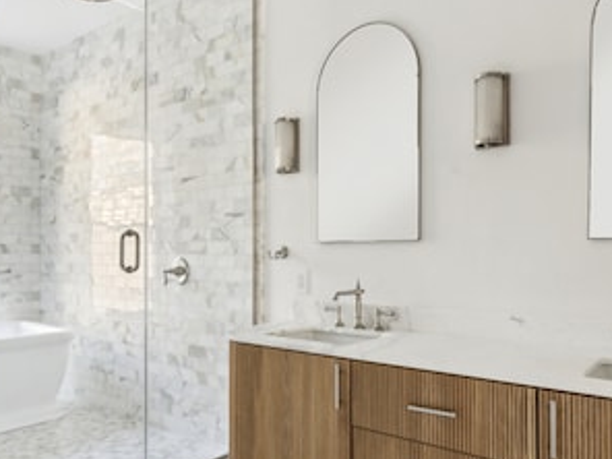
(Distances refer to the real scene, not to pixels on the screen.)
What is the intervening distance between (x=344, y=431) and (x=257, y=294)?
3.91 ft

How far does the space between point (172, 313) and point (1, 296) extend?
1.00 meters

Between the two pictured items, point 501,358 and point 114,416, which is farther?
point 114,416

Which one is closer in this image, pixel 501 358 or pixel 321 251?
pixel 501 358

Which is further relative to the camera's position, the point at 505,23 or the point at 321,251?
the point at 321,251

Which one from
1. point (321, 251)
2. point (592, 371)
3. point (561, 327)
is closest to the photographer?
point (592, 371)

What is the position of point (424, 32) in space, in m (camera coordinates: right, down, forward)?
(0.51, -0.84, 2.36)

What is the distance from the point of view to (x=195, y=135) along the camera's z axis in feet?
10.2

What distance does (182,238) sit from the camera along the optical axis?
306 centimetres

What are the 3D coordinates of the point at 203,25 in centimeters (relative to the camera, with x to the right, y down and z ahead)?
(-58, -114, 311)

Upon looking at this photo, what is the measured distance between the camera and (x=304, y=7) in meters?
2.82

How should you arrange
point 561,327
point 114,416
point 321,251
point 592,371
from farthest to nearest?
point 114,416 → point 321,251 → point 561,327 → point 592,371

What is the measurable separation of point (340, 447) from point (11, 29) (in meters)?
2.79

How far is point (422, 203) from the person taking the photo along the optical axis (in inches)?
91.6

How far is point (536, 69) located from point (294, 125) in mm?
1190

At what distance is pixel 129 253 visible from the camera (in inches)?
126

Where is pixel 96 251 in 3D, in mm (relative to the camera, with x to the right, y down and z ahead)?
(-1320, 149, 3325)

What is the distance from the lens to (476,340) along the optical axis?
2080mm

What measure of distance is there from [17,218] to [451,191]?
254cm

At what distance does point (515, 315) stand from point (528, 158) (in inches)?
23.7

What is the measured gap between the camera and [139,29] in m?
3.16

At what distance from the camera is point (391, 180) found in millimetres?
2415

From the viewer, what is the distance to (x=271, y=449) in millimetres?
2057
